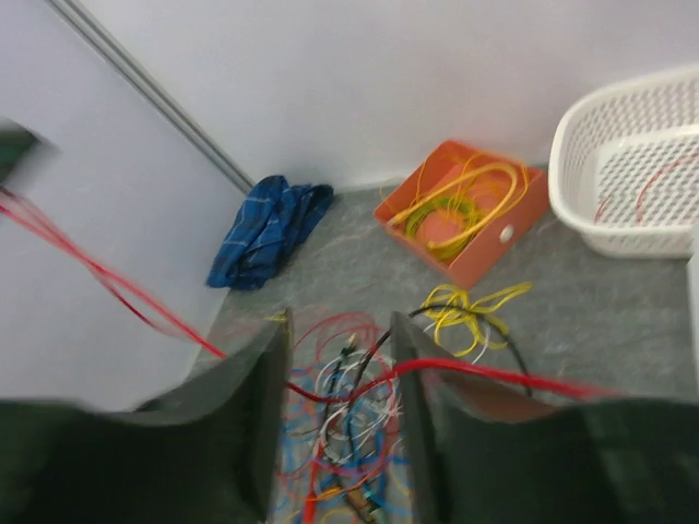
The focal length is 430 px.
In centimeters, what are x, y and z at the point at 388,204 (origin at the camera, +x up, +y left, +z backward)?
(9.5, -6.7, -70.0)

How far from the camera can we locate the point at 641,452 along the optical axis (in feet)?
0.10

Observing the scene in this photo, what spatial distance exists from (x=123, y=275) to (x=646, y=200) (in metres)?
0.84

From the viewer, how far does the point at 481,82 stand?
606 millimetres

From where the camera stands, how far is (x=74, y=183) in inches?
28.66

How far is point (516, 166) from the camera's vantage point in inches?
23.28

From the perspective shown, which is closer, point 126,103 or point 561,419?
point 561,419

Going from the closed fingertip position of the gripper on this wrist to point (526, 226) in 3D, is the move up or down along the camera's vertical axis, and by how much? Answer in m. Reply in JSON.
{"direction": "up", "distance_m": 0.071}

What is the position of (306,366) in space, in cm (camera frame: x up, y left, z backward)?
(-16.2, 6.5, -67.0)

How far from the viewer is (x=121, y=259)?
78.8 cm

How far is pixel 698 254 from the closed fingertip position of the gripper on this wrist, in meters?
0.38

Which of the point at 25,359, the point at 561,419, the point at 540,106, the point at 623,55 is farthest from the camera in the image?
the point at 25,359

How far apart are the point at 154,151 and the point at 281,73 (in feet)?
1.04

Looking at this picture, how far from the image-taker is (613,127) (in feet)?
1.89

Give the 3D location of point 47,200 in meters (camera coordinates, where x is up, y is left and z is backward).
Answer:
(0.103, 0.494, -0.696)

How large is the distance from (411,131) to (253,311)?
0.43m

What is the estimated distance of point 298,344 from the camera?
705 mm

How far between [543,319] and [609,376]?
95mm

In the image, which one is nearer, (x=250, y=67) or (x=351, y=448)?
(x=351, y=448)

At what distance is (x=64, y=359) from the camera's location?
71.1 centimetres

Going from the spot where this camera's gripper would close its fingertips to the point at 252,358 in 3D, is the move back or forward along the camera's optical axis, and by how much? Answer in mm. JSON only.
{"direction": "back", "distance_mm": 49}

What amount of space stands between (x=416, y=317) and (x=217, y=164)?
59.0 cm

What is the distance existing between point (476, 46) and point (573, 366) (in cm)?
42.1

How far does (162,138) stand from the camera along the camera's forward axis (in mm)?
853

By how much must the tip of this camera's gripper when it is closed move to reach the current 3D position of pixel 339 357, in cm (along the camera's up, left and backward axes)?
(-12.0, 1.1, -48.7)

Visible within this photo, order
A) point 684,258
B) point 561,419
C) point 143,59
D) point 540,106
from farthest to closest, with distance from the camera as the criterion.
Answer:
point 143,59 > point 540,106 > point 684,258 > point 561,419

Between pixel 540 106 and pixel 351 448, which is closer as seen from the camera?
pixel 351 448
